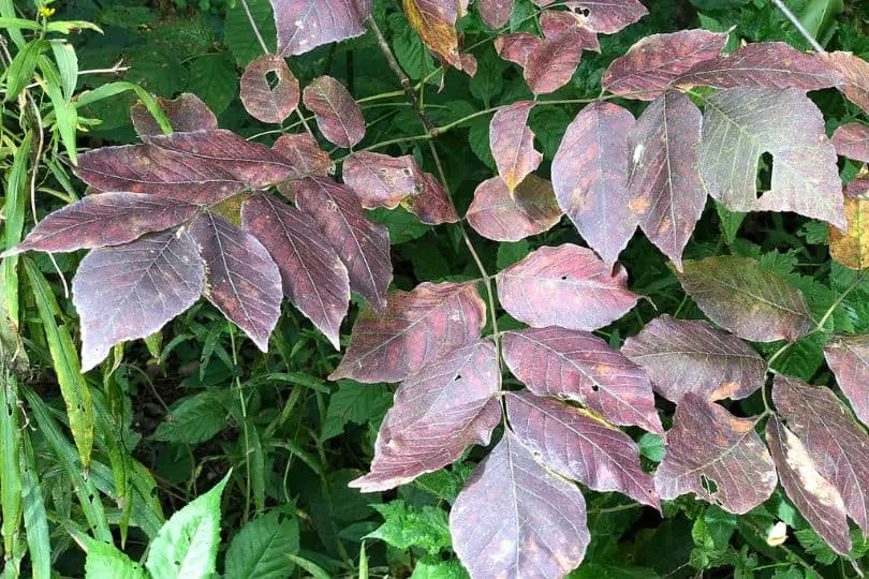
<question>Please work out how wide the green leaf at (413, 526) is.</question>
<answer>about 1.0 in</answer>
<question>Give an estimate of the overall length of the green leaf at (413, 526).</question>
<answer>about 1.9 in</answer>
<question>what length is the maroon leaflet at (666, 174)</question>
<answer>about 3.3 in</answer>
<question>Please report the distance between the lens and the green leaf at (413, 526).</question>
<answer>about 29.1 in</answer>
